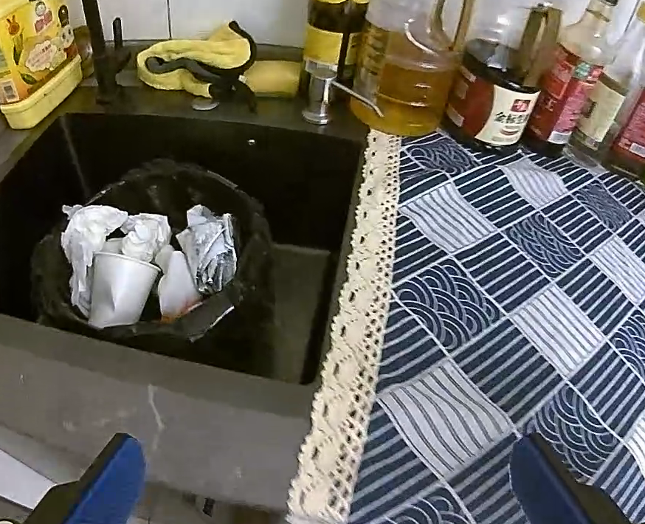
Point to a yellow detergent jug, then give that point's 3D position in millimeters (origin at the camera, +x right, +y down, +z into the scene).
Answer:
(22,40), at (-356, -277, 414)

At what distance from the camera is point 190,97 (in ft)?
1.773

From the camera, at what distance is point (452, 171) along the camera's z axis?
0.470m

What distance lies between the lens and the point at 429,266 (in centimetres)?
38.7

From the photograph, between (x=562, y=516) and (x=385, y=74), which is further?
(x=385, y=74)

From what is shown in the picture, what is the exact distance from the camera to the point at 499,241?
42.2cm

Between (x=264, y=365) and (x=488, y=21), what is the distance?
1.562 ft

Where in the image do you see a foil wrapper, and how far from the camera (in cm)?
(210,247), 44.3 cm

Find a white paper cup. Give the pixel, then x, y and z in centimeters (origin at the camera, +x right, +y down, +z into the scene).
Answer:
(118, 288), at (-21.0, 2.3, 43.6)

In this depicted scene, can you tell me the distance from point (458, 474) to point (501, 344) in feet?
0.389

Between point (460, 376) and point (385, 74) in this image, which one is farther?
point (385, 74)

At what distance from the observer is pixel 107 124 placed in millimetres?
525

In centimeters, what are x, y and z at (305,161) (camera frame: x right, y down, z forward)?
(-2.0, -11.9, 53.2)

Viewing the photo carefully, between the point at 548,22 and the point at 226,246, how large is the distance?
40.2 centimetres

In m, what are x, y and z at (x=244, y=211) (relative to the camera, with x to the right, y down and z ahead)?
(-0.085, -0.056, 0.492)

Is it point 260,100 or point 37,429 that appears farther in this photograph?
point 260,100

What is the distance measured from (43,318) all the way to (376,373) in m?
0.338

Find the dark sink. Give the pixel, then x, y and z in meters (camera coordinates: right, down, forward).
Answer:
(314, 188), at (-0.010, -0.090, 0.557)

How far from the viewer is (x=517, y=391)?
31.8cm

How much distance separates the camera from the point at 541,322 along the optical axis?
36.3 cm

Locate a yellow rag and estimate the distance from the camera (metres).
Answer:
(210, 59), 0.522 metres

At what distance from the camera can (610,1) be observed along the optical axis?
0.370 metres

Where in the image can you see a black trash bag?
(181, 180)
